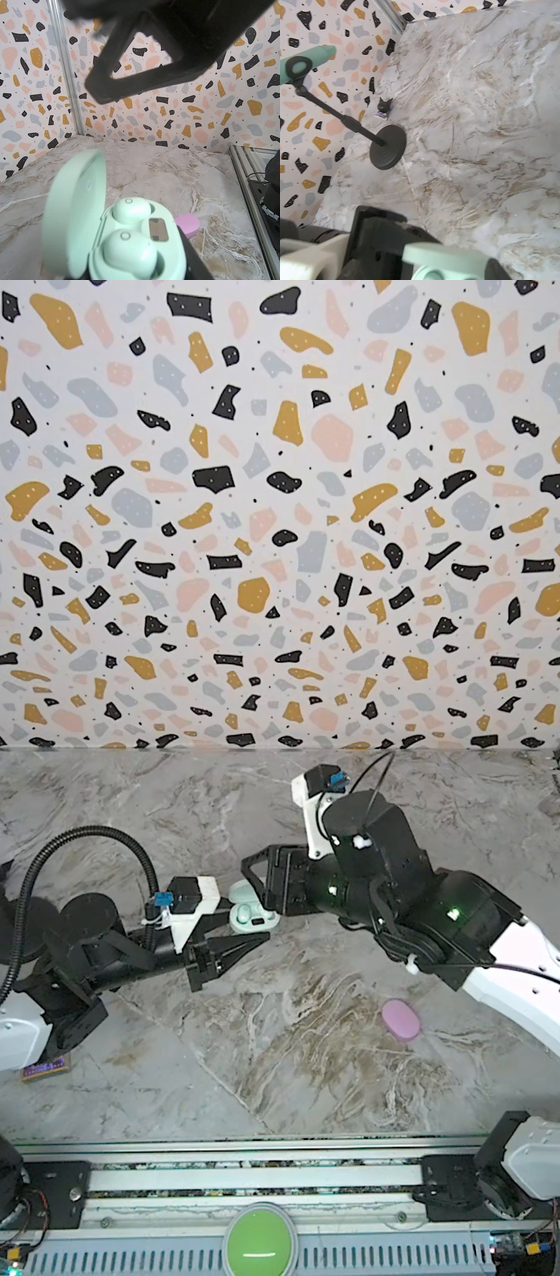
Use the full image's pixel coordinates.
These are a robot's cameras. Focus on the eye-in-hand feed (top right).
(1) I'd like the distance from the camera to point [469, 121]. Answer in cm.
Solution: 49.2 cm
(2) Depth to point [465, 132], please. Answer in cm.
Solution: 48.8 cm
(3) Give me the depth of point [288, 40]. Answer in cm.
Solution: 60.4 cm
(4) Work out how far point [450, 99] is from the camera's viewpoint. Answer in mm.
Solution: 546 mm
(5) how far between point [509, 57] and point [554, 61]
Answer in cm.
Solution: 9.3 cm
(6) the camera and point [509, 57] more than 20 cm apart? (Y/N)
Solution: Y
